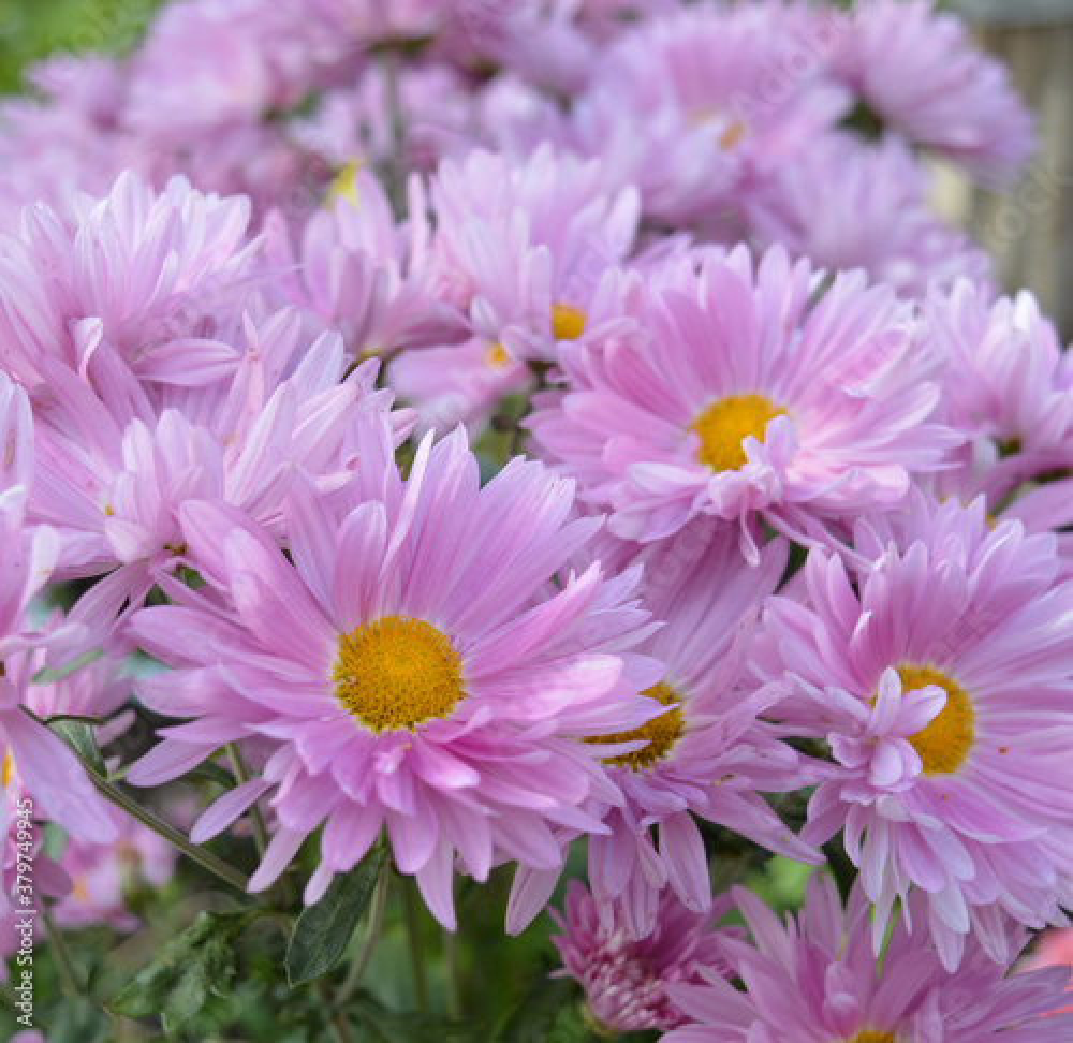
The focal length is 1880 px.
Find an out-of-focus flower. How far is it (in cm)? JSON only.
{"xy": [747, 402], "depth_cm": 29.7}
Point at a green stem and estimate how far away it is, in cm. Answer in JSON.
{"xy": [368, 936], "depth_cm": 25.8}
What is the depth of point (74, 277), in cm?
24.4
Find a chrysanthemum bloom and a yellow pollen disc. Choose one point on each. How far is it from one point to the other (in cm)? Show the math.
Chrysanthemum bloom: at (404, 668), depth ≈ 24.2 cm
Yellow pollen disc: at (398, 674), depth ≈ 24.2 cm
Difference in the image plane ≈ 0.1 cm
Depth difference = 24.2 - 24.2 = 0.0 cm
Straight-line distance = sqrt(difference in the image plane^2 + depth difference^2) = sqrt(0.1^2 + 0.0^2) = 0.1 cm
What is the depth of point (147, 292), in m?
0.251
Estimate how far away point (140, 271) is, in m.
0.250
